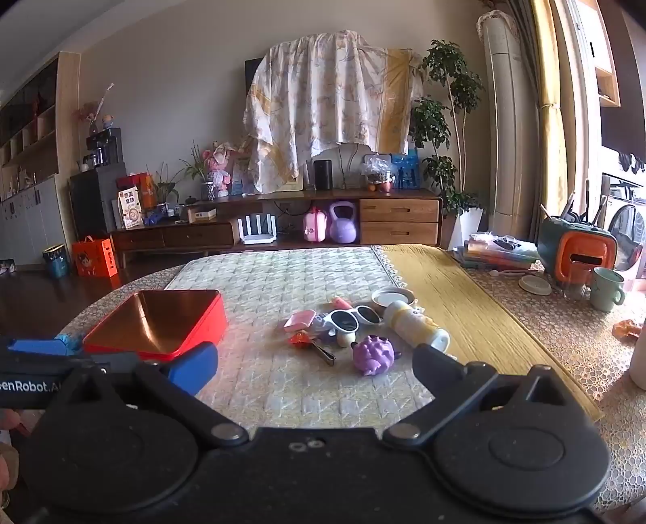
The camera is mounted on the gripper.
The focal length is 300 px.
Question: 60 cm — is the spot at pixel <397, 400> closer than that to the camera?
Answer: Yes.

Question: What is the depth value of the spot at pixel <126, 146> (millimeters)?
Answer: 2065 mm.

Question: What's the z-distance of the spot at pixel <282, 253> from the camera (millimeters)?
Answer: 808 mm.

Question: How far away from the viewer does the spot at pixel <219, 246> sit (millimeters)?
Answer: 1979 mm.

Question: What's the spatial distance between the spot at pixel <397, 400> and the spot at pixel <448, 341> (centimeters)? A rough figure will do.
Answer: 11 cm.

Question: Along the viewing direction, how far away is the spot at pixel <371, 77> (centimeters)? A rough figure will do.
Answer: 164 cm.

